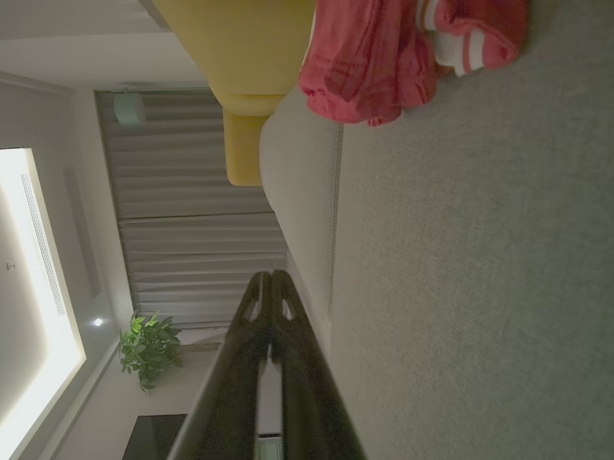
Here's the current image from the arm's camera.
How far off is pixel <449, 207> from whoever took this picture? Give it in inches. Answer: It's about 7.4 in away.
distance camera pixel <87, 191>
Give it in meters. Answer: About 3.078 m from the camera.
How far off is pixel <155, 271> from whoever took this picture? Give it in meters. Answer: Approximately 3.514 m.
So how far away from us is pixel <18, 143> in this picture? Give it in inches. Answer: Estimated at 88.5 in.
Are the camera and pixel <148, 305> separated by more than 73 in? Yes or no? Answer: Yes.
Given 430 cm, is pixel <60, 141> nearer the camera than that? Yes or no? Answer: Yes.
